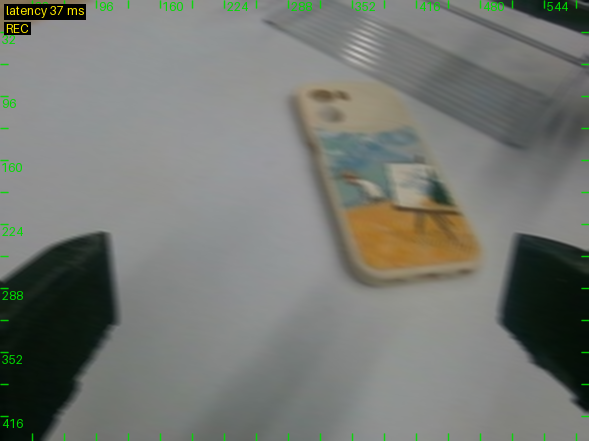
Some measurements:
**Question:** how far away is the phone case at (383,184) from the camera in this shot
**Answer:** Approx. 0.250 m.

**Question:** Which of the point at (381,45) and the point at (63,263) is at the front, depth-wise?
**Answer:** The point at (63,263).

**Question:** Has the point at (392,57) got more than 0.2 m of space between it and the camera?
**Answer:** Yes.

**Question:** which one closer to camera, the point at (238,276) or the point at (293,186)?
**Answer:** The point at (238,276).

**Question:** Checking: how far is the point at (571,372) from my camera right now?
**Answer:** Approx. 0.073 m.

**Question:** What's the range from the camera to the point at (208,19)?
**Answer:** Approx. 0.362 m.

